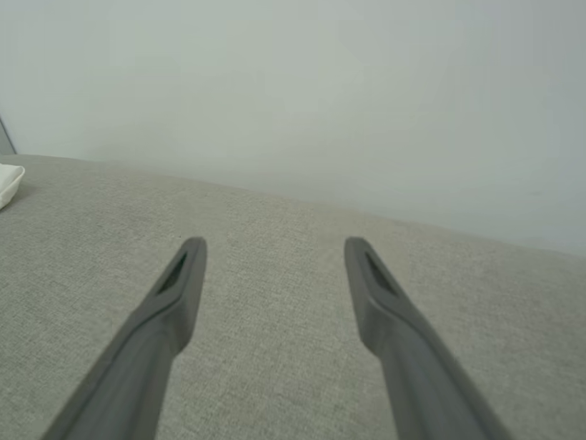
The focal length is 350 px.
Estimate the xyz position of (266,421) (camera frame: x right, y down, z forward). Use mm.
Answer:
(-13, 96, 163)

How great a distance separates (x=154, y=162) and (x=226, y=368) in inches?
21.29

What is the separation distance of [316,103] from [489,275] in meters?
0.31

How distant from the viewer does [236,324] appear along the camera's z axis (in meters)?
0.21

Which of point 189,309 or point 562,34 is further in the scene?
point 562,34

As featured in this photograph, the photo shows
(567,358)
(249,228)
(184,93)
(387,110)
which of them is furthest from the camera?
(184,93)

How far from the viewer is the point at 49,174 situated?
0.42 meters

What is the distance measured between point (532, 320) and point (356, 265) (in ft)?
0.62

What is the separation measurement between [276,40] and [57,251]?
360 millimetres

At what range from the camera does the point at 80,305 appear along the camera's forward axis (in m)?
0.22

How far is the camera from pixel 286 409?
0.17 metres

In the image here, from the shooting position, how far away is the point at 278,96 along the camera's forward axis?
0.49 m

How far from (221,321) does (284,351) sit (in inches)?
1.77

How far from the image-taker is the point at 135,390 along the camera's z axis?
63 millimetres

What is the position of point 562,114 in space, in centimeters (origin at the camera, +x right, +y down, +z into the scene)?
(29.0, -11.3, 38.7)

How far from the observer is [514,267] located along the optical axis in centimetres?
27.2

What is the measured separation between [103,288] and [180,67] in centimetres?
40.5

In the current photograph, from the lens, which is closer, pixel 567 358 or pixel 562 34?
pixel 567 358

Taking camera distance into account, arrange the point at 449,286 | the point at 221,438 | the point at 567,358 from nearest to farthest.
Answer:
the point at 221,438 < the point at 567,358 < the point at 449,286

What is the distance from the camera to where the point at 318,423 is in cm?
16.3

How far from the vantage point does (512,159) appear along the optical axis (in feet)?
1.40

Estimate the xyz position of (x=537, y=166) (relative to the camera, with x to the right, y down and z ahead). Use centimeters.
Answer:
(28.5, -6.3, 42.0)
